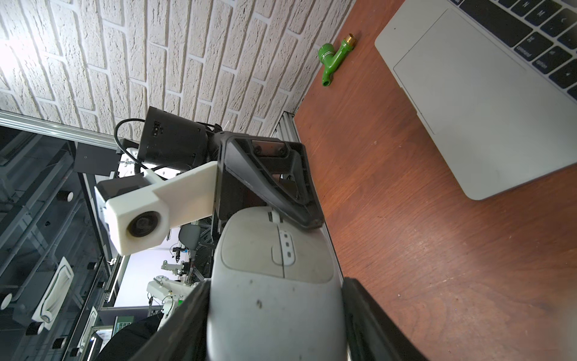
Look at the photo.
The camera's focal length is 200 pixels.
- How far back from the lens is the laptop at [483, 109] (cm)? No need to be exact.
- Roughly 21 cm.
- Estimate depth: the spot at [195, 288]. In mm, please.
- Roughly 94 mm.
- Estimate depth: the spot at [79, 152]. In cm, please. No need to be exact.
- Roughly 84 cm.
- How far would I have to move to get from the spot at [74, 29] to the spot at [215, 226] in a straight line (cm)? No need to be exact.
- Roughly 68 cm.
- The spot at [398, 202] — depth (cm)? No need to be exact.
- Roughly 28 cm.
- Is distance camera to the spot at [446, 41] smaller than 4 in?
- No.
